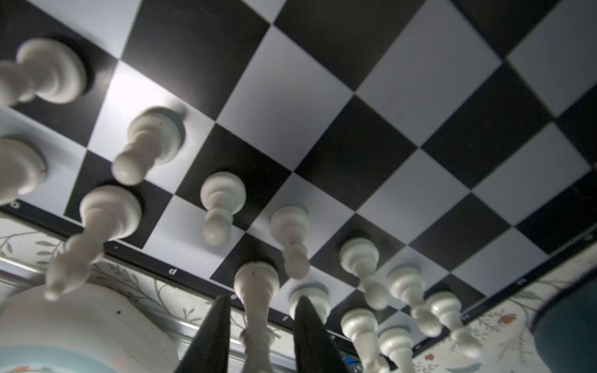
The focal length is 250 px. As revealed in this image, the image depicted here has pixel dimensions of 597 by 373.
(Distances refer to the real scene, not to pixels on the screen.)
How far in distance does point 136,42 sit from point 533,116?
128mm

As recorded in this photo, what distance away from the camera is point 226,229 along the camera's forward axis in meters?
0.073

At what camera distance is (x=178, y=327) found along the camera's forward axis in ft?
0.514

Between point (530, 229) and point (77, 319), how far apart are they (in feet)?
0.672

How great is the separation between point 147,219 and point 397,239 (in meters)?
0.103

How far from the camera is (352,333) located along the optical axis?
0.136 m

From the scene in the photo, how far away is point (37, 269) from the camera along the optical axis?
0.392ft

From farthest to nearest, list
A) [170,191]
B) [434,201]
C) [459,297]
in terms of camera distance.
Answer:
[459,297], [434,201], [170,191]

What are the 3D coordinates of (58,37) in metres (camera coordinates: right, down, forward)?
(-0.066, -0.038, 0.058)

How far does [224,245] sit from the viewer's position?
0.341 ft

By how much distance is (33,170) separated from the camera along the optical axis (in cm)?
7.0

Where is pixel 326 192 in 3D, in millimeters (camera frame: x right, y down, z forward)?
(10, 2, 98)

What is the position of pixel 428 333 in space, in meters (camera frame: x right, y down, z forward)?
(0.050, 0.054, 0.112)

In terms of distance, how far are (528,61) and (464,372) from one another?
23.2cm

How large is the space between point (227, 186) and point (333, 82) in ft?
0.151

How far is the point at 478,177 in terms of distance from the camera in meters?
0.105

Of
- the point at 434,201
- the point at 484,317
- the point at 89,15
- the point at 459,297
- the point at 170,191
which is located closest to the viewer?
the point at 89,15

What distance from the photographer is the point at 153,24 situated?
0.061 meters

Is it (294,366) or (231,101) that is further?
(294,366)

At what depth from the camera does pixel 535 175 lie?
0.357ft

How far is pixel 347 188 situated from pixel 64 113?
9.8 centimetres

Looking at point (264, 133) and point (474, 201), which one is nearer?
point (264, 133)

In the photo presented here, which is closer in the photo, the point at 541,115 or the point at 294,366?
the point at 541,115
